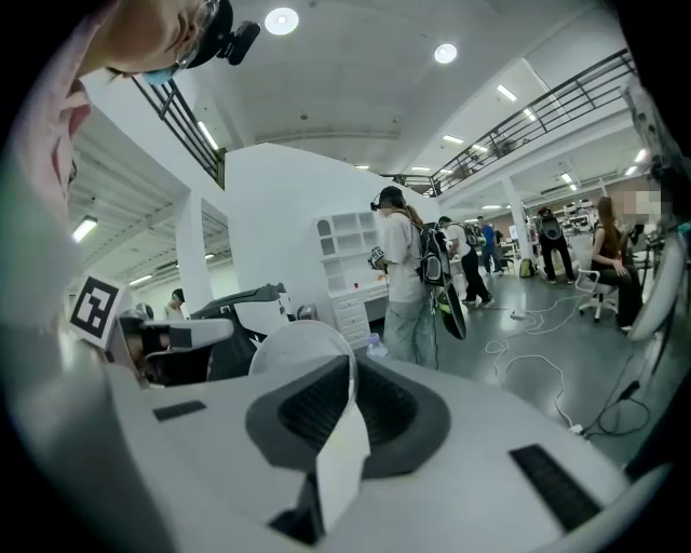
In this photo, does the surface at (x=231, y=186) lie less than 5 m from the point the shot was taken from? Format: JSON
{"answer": true}
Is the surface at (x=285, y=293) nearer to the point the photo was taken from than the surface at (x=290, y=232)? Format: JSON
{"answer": true}
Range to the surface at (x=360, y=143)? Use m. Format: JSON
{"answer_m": 5.17}
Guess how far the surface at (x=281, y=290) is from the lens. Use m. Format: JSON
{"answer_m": 1.87}
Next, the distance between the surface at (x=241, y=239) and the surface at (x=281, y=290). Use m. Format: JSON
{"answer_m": 1.06}
